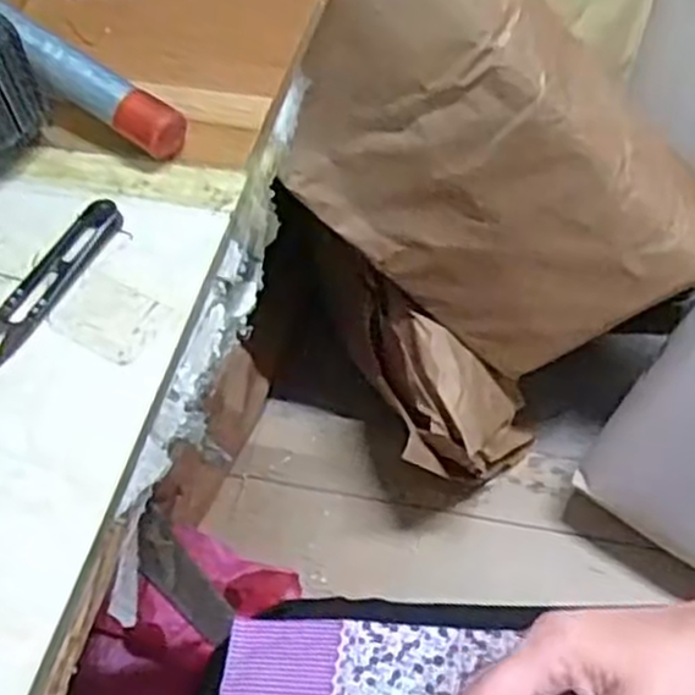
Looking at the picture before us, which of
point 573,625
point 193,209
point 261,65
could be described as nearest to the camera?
point 573,625

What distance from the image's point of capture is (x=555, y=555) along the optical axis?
1020mm

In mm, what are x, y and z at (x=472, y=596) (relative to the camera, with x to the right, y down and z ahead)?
(138, 276, 994)

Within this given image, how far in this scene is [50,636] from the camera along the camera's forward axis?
33.9 cm

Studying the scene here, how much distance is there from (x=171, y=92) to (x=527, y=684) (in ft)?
1.13

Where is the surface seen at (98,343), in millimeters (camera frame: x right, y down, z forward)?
(-111, -2, 404)

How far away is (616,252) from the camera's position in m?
0.83

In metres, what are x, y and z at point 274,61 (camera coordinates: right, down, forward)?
(-0.040, -0.156, 0.488)

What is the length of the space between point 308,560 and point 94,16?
0.68 m

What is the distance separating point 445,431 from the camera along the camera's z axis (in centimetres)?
89.8

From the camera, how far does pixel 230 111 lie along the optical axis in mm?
473

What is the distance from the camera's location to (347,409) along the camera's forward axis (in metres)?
1.16

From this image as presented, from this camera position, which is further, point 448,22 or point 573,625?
point 448,22

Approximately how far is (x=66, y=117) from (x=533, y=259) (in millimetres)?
490

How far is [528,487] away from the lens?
107.0 centimetres

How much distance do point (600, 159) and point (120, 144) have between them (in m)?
0.47

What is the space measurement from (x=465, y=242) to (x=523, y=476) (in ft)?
1.19

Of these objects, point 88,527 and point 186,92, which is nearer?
point 88,527

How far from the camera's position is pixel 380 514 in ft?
3.48

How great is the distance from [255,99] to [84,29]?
4.96 inches

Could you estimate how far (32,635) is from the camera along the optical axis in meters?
0.34

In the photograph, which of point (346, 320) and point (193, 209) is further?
point (346, 320)

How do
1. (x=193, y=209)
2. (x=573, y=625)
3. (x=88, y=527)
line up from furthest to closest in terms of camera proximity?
(x=193, y=209), (x=88, y=527), (x=573, y=625)
